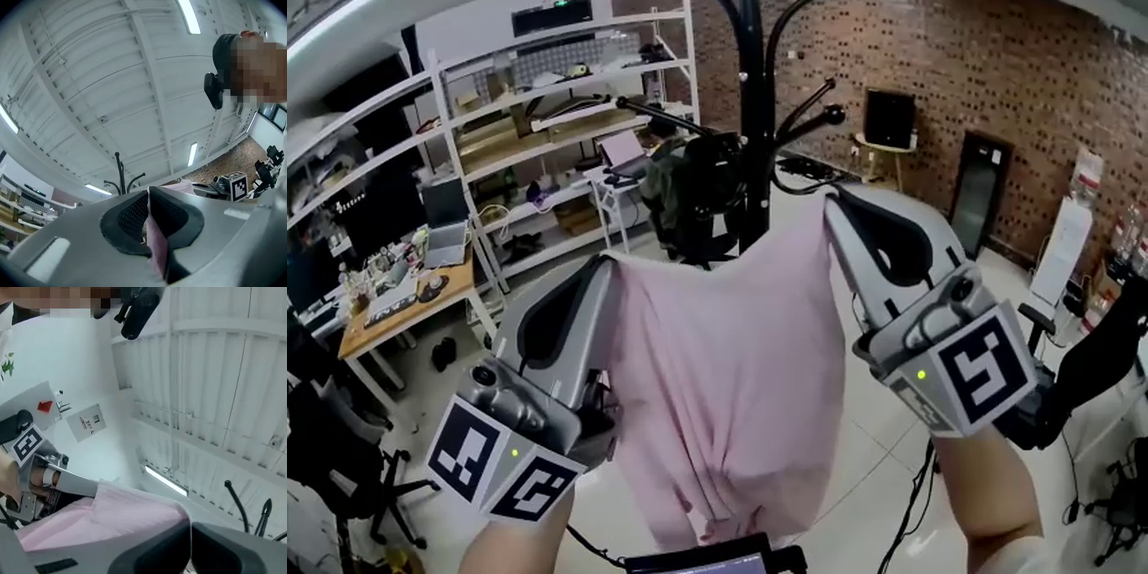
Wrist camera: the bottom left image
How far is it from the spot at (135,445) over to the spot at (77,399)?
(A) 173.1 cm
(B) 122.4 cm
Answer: A
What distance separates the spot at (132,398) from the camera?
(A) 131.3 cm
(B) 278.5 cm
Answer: B
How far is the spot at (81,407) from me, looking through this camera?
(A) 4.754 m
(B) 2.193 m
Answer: B
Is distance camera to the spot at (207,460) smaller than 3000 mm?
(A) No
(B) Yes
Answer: B
